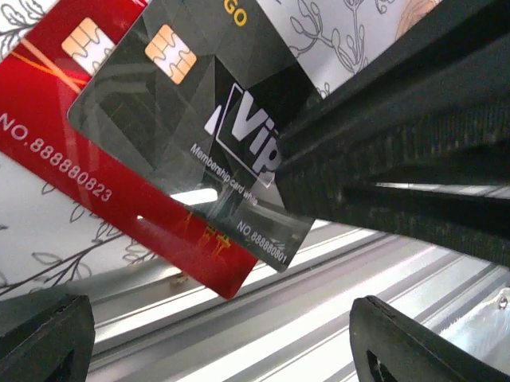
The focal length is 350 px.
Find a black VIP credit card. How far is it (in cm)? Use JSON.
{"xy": [190, 99], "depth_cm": 8.5}
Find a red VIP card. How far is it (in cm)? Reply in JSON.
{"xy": [14, 111], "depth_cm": 6.5}
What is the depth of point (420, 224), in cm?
8.5
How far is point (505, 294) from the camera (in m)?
0.273
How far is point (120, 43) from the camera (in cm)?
7.3
